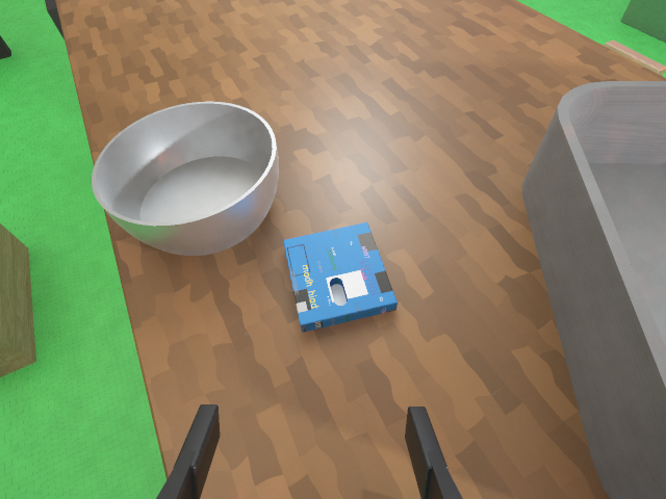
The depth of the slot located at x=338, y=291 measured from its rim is 0.3 in.
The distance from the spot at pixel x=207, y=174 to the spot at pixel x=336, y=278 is 6.5 in.
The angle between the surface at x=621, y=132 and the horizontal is 90°.
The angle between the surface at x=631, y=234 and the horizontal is 0°.
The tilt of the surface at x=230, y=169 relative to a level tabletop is 0°.
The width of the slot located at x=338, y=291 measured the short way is 0.4 in.
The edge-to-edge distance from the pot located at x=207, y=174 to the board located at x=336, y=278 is 1.0 in.
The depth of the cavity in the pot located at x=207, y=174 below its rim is 1.9 in.
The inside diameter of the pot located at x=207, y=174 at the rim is 5.2 in.
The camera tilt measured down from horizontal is 54°.
